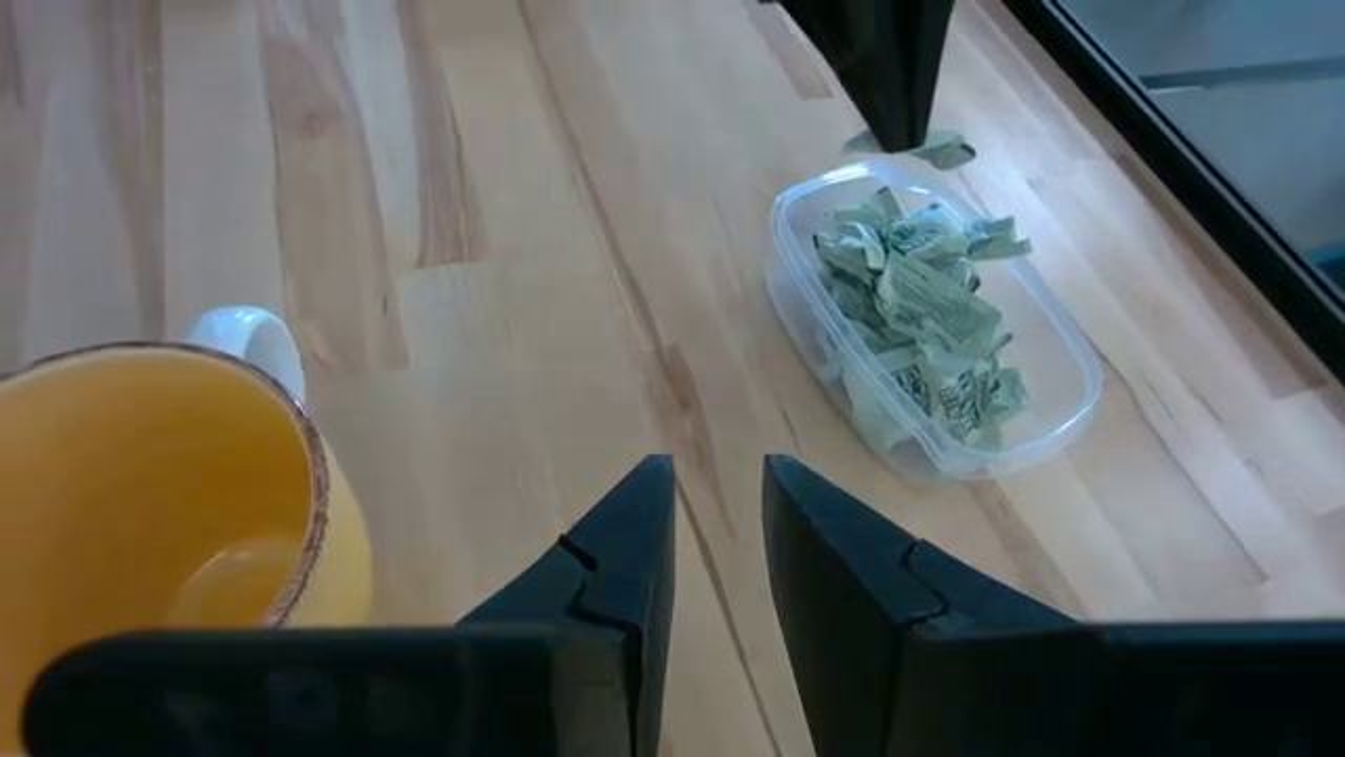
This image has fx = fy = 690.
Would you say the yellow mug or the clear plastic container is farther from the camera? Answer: the clear plastic container
